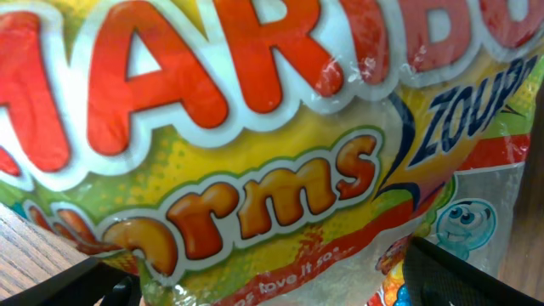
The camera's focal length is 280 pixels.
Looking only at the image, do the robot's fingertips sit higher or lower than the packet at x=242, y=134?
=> lower
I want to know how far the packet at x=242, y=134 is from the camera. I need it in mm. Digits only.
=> 45
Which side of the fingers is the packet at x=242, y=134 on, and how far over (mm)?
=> 4 left
